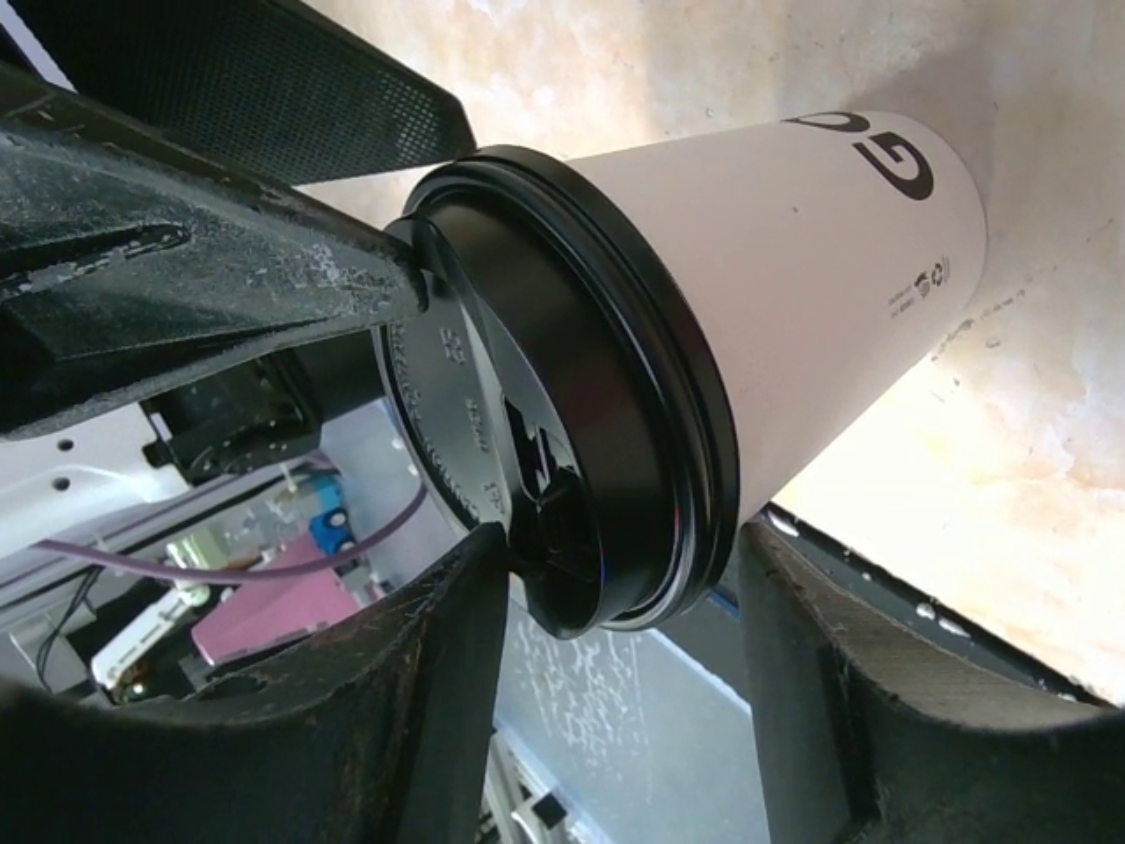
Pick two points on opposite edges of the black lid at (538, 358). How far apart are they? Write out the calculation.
Actual size: about 8.1 cm
Edges: (436, 171), (676, 611)
Size in pixels = sqrt((676 - 436)^2 + (611 - 171)^2) = 501 px
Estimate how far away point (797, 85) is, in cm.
19.5
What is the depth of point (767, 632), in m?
0.115
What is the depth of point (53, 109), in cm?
10.0
